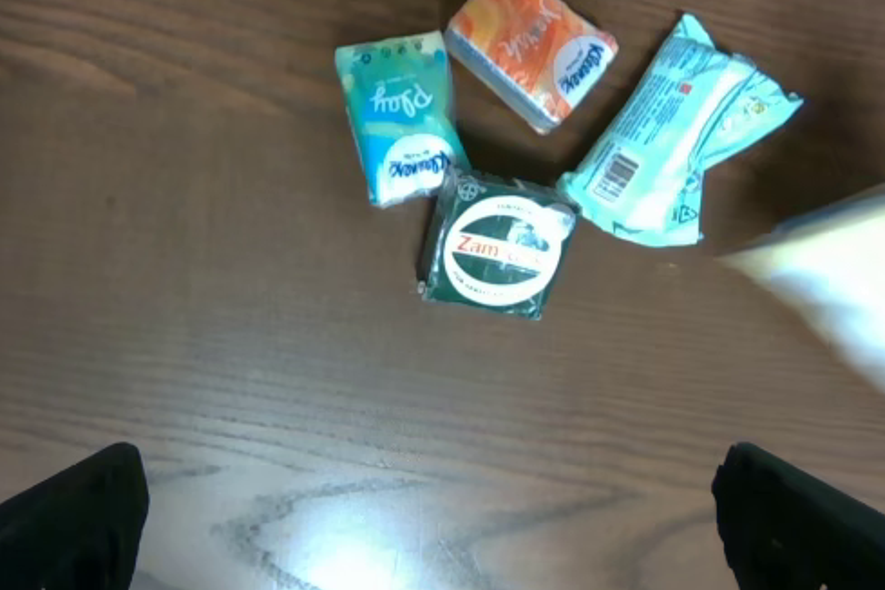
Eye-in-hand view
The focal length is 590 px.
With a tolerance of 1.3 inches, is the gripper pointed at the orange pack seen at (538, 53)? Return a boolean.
false
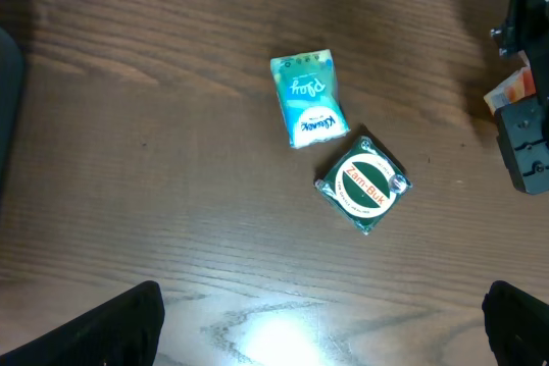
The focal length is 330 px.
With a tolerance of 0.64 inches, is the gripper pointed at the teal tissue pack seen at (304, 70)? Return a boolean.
false
